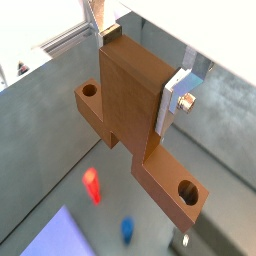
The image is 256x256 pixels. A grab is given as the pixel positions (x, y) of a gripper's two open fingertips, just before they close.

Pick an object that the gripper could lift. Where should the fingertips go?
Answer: [[82, 190], [102, 178]]

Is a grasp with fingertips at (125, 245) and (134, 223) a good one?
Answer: Yes

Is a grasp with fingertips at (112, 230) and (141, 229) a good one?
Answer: Yes

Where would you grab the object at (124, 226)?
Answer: [[116, 231], [138, 231]]

